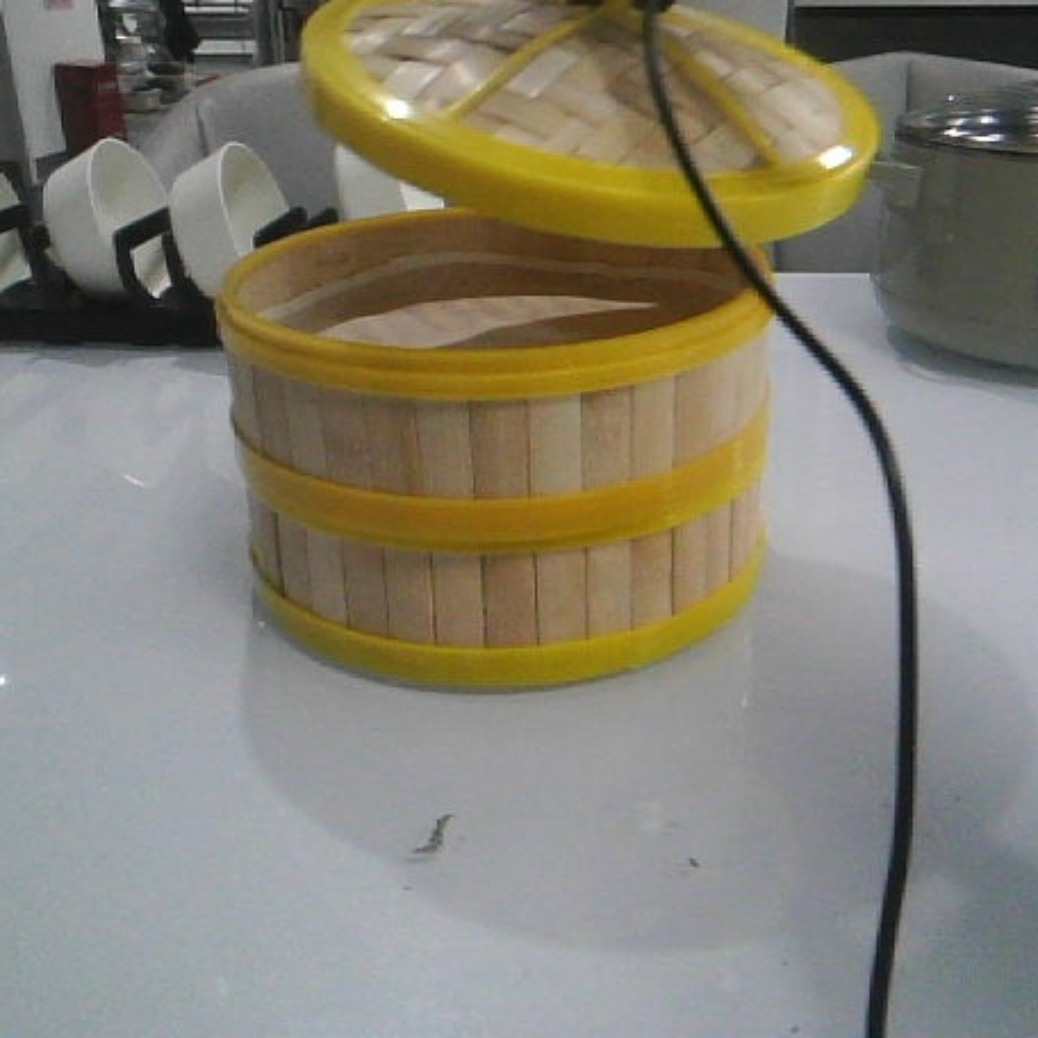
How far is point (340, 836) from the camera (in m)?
0.34
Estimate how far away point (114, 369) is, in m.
0.75
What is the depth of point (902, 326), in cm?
72.9
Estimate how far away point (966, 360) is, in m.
0.72
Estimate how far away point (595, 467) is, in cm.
37.2
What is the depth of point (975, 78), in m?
1.10
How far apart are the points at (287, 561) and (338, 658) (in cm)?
4.1
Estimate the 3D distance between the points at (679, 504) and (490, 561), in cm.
7.0
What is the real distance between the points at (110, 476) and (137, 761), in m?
0.25
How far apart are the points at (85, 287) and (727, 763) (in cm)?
61.2
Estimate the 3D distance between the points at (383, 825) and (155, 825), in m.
0.07
